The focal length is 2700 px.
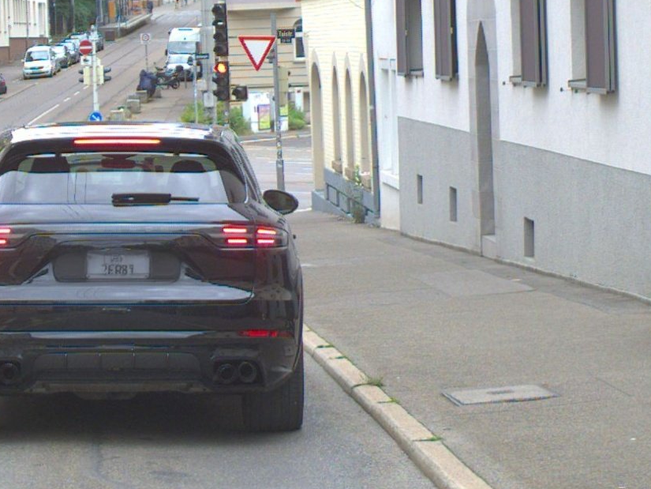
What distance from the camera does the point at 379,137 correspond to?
46479 millimetres

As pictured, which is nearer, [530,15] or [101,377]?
[101,377]

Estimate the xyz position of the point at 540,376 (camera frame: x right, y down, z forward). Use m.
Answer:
(1.33, 0.81, 16.96)

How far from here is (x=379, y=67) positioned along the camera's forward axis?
4629cm

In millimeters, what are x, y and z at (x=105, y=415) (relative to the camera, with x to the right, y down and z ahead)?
(-1132, 871, 13886)

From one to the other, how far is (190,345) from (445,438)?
1.47 meters

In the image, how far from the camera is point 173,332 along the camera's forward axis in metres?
13.3

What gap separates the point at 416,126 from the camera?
40447mm

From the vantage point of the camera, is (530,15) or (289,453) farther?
(530,15)

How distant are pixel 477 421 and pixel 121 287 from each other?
2.40 m

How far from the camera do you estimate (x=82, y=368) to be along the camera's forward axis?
525 inches

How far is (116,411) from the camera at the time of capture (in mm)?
13777

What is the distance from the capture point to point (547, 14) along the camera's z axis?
26424 millimetres

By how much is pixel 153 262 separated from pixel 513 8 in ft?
52.6

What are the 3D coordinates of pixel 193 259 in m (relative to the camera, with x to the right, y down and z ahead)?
(-0.65, 0.07, 13.36)

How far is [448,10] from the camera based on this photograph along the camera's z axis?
34660 mm

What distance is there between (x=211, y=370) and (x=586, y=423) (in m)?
2.08

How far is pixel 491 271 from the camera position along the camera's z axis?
28726 mm

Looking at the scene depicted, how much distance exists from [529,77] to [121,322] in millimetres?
15244

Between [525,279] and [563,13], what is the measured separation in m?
2.73
